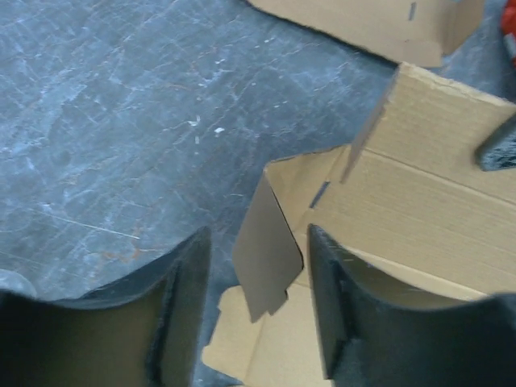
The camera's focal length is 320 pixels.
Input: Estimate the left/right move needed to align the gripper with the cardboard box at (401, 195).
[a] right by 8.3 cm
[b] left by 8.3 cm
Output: a
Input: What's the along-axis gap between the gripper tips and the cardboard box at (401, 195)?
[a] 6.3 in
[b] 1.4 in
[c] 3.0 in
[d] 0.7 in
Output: b
